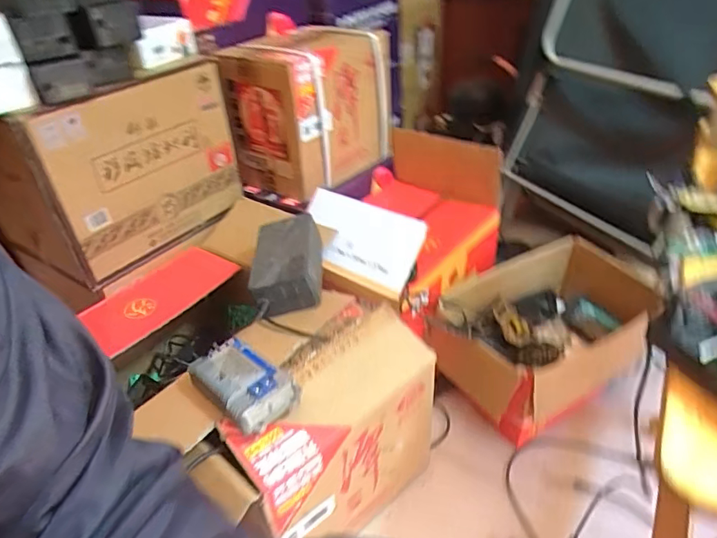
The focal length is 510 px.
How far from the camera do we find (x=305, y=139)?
0.998m

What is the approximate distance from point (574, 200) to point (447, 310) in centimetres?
48.6

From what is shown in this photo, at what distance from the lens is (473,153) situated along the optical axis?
1075mm

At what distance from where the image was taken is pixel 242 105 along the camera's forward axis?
1.012 meters

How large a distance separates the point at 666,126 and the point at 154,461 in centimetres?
102.8

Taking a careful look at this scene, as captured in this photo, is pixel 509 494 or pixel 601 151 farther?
pixel 601 151

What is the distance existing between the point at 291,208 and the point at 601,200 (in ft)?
2.312

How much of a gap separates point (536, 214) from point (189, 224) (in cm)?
86.6

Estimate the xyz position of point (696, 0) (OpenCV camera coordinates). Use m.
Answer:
(0.684, -0.543, 1.033)

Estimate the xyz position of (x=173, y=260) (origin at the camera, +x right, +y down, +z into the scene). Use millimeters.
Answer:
(-365, -17, 1007)

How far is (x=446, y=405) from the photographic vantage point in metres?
1.024

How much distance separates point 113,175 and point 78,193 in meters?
0.066

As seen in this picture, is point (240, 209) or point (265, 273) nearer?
point (265, 273)

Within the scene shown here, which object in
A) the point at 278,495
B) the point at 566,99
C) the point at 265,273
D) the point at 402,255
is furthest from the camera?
the point at 566,99

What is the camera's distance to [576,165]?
114.6 centimetres

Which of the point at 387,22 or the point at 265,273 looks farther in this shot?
the point at 387,22

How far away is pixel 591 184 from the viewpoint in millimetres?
1147

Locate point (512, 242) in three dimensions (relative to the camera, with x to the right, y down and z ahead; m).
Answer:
(0.432, -0.073, 1.430)

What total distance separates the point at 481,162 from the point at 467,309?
32.5 cm

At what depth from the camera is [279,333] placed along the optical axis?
2.554 feet

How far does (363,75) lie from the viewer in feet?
3.503

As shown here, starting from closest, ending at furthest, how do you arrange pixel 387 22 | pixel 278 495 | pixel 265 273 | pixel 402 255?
pixel 278 495
pixel 265 273
pixel 402 255
pixel 387 22

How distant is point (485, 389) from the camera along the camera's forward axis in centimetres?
87.8
